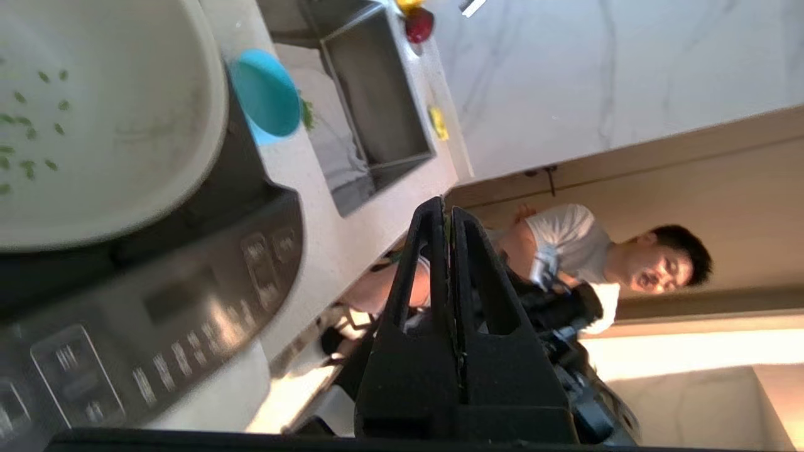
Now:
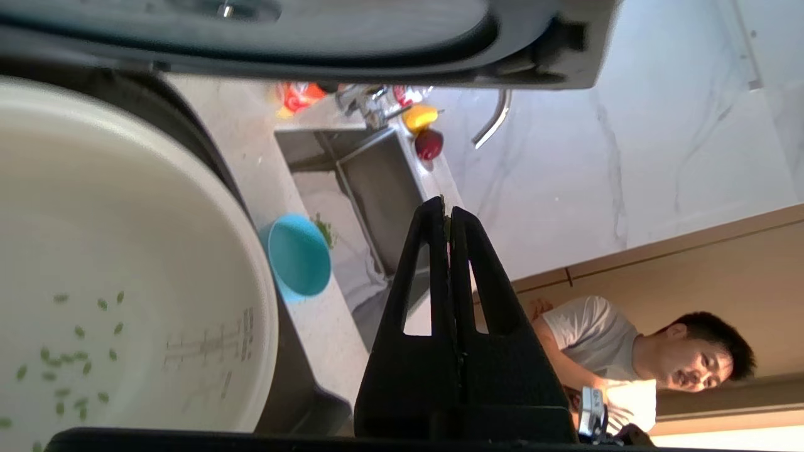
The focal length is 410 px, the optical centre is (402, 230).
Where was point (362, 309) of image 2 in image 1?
[341, 191]
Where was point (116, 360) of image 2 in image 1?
[63, 135]
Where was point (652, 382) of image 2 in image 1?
[616, 285]
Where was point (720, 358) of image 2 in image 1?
[681, 263]
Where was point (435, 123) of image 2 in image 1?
[428, 5]
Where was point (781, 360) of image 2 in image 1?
[739, 275]
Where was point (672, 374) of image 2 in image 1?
[636, 276]
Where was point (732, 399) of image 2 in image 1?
[688, 308]
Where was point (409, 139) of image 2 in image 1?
[399, 18]
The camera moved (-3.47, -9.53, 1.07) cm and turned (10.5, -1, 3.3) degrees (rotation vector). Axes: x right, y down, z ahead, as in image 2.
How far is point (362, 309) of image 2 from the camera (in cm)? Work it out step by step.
Match in image 1: (341, 191)
Lens distortion: small
Corrected for the turn = (341, 191) rotated by (-10.5, 1, -3.3) degrees = (348, 270)
Parallax in y = 270 - 309 = -39 px
Pixels from centre = 270 - 230 = 40 px
Depth = (focal length * move down - pixels from centre * move ahead) / parallax = (410 * (-9.53) - 40 * 1.07) / (-39) = (-3907.3 - 42.8) / (-39) = -3950.1 / (-39) = 101.3 cm
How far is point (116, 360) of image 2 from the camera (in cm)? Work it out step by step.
Match in image 1: (63, 135)
Lens distortion: small
Corrected for the turn = (63, 135) rotated by (-10.5, 1, -3.3) degrees = (79, 231)
Parallax in y = 231 - 360 = -129 px
Pixels from centre = 231 - 230 = 1 px
Depth = (focal length * move down - pixels from centre * move ahead) / parallax = (410 * (-9.53) - 1 * 1.07) / (-129) = (-3907.3 - 1.07) / (-129) = -3908.37 / (-129) = 30.3 cm
